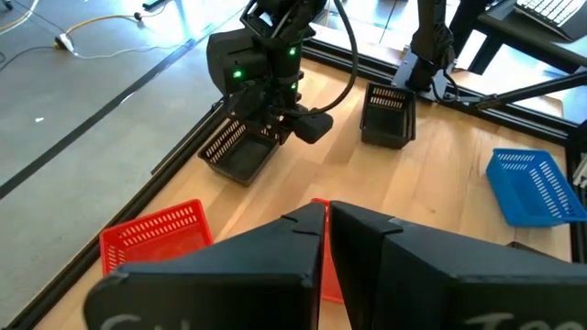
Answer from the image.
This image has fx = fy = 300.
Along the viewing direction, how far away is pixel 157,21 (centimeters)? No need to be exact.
about 233 cm
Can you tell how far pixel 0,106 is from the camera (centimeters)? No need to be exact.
about 171 cm
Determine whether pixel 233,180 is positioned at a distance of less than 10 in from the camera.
no
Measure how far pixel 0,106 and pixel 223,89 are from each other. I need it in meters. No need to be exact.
about 2.11 m
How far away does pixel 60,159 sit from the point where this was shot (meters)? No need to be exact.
about 1.54 m
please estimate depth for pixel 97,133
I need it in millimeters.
about 1659 mm
